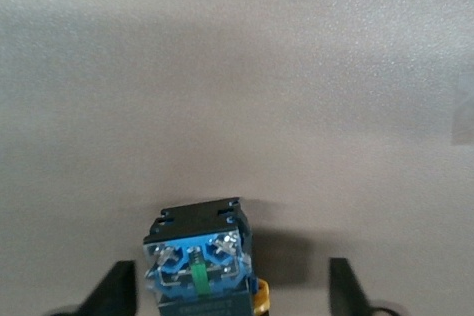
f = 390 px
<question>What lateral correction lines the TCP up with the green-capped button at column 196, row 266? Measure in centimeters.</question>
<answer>1.1 centimeters to the left</answer>
